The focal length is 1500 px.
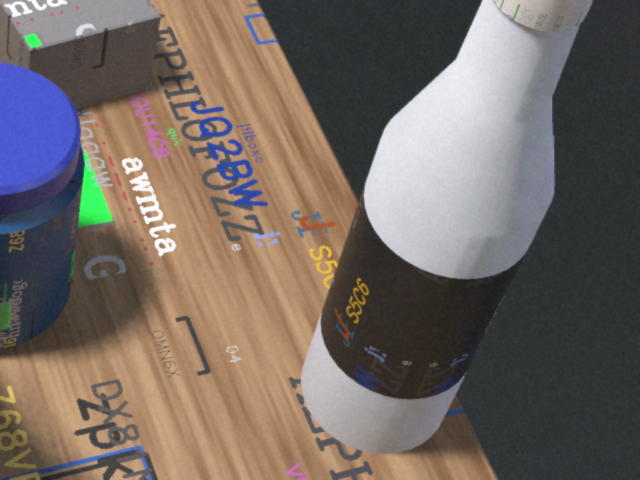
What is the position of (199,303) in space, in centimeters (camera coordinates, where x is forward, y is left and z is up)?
(61.1, 4.9, -2.6)

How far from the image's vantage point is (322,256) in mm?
639

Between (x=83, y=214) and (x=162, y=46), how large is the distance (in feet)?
0.36

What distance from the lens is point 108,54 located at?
644mm

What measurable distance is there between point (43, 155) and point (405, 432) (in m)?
0.17

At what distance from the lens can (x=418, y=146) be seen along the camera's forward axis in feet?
1.55

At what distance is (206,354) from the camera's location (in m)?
0.60

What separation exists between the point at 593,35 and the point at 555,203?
27.1cm

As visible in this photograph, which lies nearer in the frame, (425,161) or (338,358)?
(425,161)

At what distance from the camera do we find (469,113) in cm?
45.8

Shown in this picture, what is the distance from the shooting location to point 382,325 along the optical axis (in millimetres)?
524

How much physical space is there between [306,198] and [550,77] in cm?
22.5

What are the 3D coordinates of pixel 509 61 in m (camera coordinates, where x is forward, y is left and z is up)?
(0.440, -0.055, 0.052)

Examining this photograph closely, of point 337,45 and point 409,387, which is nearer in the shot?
point 409,387

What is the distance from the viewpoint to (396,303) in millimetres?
512

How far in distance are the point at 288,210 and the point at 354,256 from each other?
134 mm

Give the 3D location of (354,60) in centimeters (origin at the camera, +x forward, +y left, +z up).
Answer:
(160.7, -3.7, 19.2)

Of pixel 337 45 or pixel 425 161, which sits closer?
pixel 425 161

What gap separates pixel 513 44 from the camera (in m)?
0.43

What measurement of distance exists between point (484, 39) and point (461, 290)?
0.10 meters

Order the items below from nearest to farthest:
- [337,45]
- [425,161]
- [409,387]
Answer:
[425,161] → [409,387] → [337,45]

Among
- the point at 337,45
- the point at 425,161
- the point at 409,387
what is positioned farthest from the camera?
the point at 337,45

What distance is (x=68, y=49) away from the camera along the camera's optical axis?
0.63 meters
